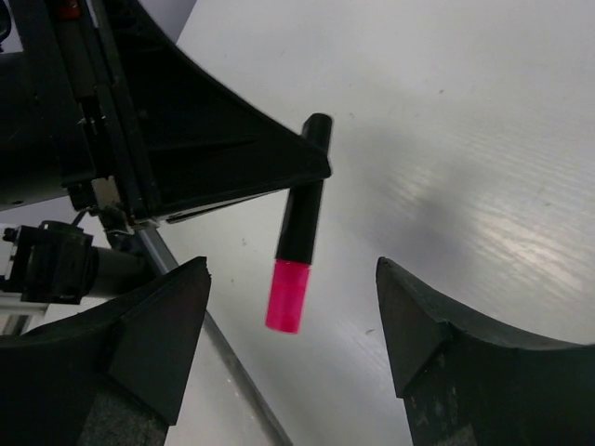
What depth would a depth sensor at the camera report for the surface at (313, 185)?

around 157 mm

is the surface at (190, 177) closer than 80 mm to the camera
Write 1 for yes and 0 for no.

0

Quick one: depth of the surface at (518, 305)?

around 200 mm

